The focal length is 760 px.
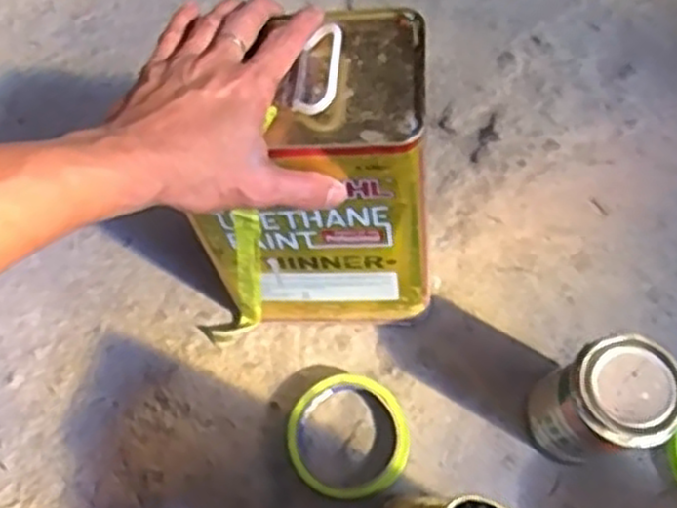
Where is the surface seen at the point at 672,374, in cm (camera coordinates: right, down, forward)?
(21.5, 7.8, 49.5)

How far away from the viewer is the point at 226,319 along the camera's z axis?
0.664 metres

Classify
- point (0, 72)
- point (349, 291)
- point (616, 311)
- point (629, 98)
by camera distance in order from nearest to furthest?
point (349, 291), point (616, 311), point (629, 98), point (0, 72)

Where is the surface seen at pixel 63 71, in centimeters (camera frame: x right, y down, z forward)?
(-30.6, -20.3, 83.5)

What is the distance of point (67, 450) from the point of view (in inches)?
24.80

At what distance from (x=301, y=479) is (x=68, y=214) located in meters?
0.328

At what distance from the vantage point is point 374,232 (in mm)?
507

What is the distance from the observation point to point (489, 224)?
689mm

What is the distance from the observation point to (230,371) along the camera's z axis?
643 millimetres

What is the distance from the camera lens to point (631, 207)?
693 millimetres

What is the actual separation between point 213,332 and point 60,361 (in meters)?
0.141

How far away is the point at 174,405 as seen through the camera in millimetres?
638

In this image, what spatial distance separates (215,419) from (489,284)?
0.261 meters

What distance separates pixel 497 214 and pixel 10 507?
19.23 inches

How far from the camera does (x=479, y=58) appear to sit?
0.762m

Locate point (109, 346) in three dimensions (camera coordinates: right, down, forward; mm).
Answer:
(-204, 83, 668)

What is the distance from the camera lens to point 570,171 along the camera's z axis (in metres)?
0.700

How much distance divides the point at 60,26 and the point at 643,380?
0.720 meters

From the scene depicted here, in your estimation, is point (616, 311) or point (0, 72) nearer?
point (616, 311)

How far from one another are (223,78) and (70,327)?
0.362 meters

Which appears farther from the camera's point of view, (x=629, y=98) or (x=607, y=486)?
(x=629, y=98)

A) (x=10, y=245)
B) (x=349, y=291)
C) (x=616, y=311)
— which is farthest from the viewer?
(x=616, y=311)
